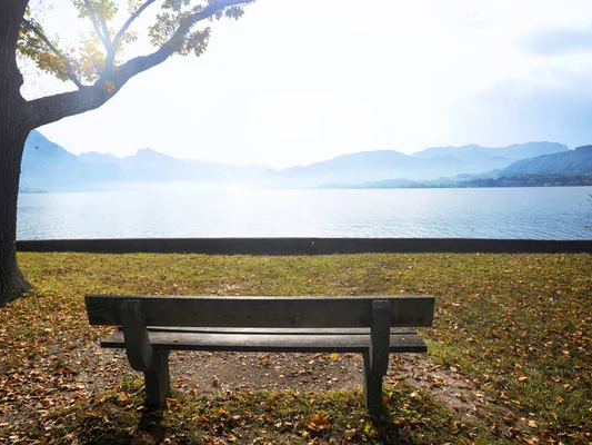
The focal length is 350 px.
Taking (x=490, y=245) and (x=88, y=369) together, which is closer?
(x=88, y=369)

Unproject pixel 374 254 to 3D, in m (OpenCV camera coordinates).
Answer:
(2.80, 1.13, 12.31)

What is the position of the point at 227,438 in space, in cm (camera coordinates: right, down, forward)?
(-61, 192, 306)

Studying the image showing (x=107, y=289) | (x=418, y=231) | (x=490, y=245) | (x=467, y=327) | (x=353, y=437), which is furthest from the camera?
(x=418, y=231)

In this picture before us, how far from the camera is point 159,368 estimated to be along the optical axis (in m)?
3.39

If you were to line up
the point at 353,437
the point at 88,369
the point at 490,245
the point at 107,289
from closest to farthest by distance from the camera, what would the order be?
1. the point at 353,437
2. the point at 88,369
3. the point at 107,289
4. the point at 490,245

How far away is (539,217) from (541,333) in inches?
2952

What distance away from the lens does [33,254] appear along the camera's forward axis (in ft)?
43.6

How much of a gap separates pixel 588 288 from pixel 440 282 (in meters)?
3.05

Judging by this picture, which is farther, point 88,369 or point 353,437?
point 88,369

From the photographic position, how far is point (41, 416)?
335cm

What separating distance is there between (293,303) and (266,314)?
0.83 feet

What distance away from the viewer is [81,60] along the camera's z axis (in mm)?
9585

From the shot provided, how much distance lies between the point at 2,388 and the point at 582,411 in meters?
6.38

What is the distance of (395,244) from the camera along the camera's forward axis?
13454mm

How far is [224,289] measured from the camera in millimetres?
8212

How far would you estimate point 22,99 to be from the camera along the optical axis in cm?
687

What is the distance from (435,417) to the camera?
333 cm

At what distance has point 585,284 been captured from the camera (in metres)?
8.02

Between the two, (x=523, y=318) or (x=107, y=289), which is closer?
(x=523, y=318)

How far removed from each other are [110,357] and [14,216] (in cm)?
416

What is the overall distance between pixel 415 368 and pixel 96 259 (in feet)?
36.8

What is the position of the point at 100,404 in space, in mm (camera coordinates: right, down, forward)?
(-1966, 1827, 3458)
